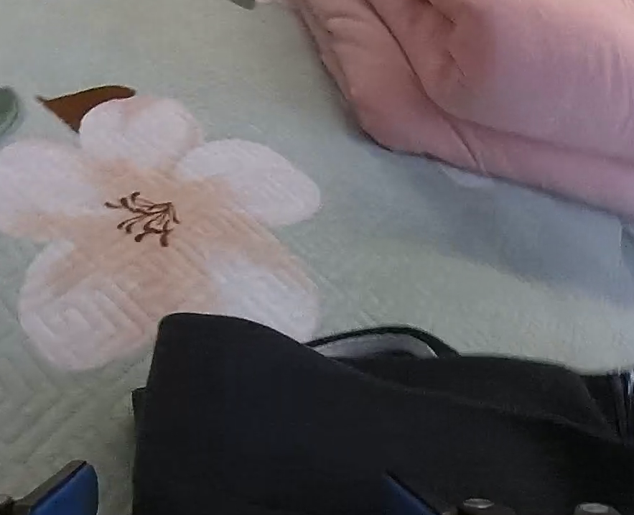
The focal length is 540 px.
> Say the depth of the point at [498, 324]. Give it in cm. No need to be exact. Leave out the unit.
33
> the depth at the point at [270, 319] in cm? No need to be exact. Leave out the unit.
25
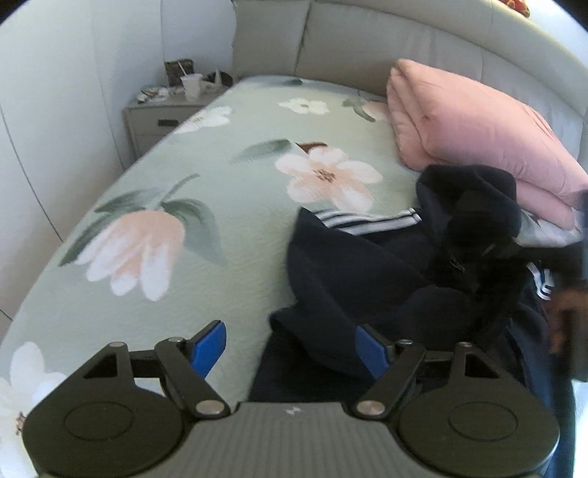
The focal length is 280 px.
> Say the depth of the point at [95, 181]. Give it in cm. No need to be exact. Leave out the unit.
93
> the depth at the point at [120, 238] in cm? No need to be exact. Leave out the unit.
34
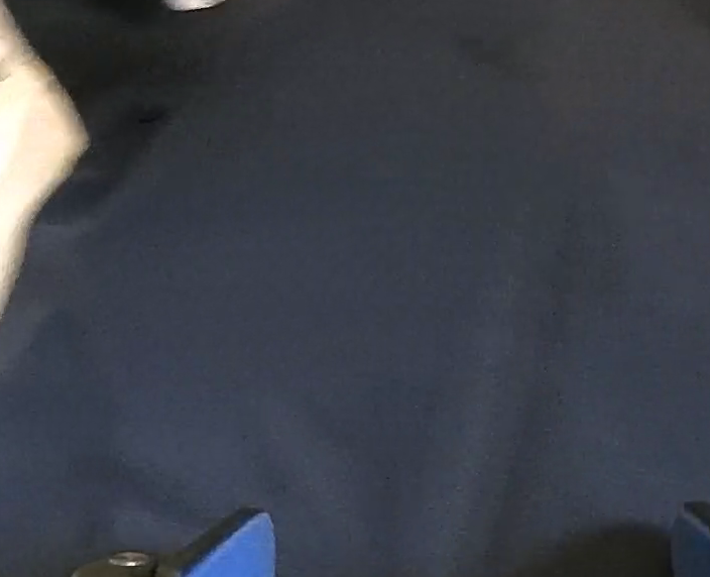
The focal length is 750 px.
> Say the depth of the point at [236, 364]. Give it in cm. No need to be exact. Leave out the unit.
24
> the depth at the point at [390, 21] in cm? No need to be exact. Leave out the unit.
31
